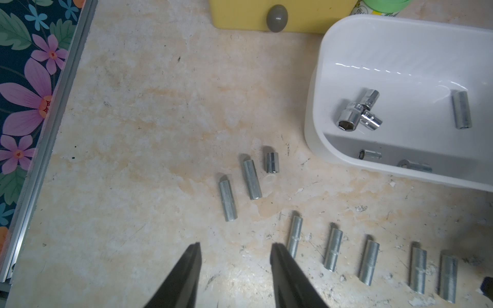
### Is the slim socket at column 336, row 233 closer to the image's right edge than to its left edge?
yes

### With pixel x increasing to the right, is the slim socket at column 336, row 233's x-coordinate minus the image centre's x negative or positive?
positive

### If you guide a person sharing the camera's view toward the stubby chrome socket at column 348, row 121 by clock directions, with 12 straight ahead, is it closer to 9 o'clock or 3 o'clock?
3 o'clock

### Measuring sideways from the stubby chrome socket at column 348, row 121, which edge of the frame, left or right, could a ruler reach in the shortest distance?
right

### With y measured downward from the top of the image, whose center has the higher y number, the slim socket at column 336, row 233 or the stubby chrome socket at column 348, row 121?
the slim socket

